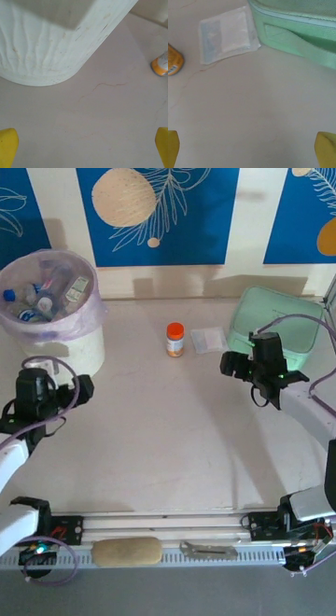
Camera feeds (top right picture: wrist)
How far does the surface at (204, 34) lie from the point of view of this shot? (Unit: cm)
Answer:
roughly 29.2 centimetres
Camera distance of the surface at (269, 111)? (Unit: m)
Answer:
roughly 0.225 metres
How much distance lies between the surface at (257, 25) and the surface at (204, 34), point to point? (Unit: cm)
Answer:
roughly 12.1 centimetres
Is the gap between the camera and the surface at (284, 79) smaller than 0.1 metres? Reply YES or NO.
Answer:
NO
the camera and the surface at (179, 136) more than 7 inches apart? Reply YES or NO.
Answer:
YES
